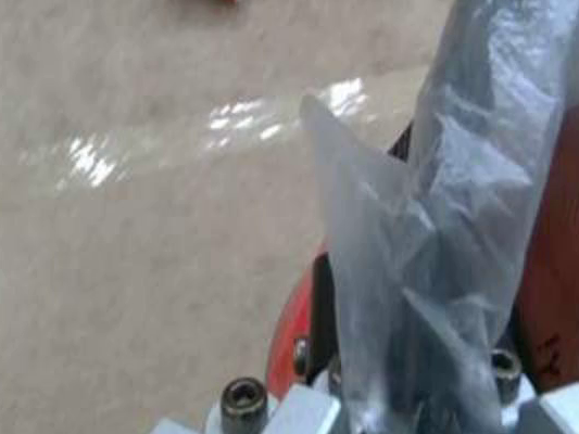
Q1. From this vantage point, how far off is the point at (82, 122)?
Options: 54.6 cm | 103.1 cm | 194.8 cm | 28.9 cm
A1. 54.6 cm

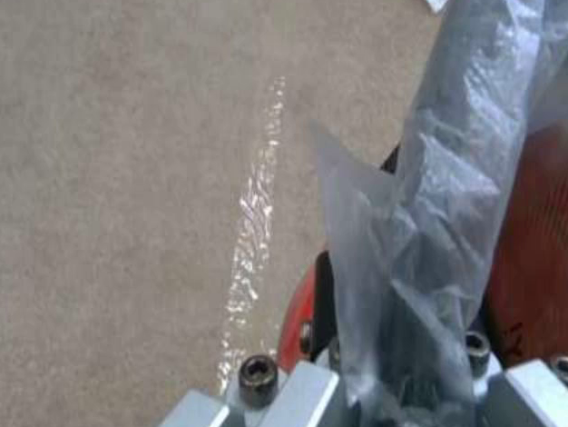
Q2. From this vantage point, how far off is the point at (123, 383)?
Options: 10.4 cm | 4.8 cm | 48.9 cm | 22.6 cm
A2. 48.9 cm

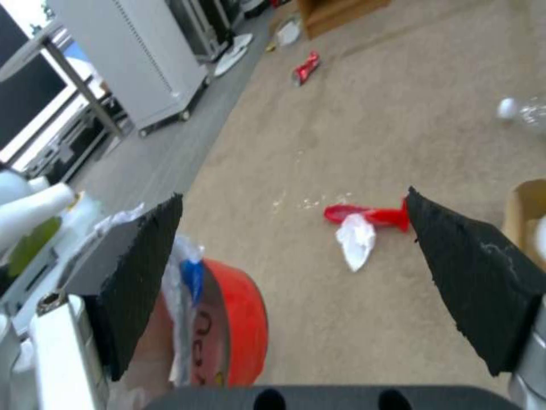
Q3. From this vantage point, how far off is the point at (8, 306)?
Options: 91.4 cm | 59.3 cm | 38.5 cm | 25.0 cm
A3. 91.4 cm

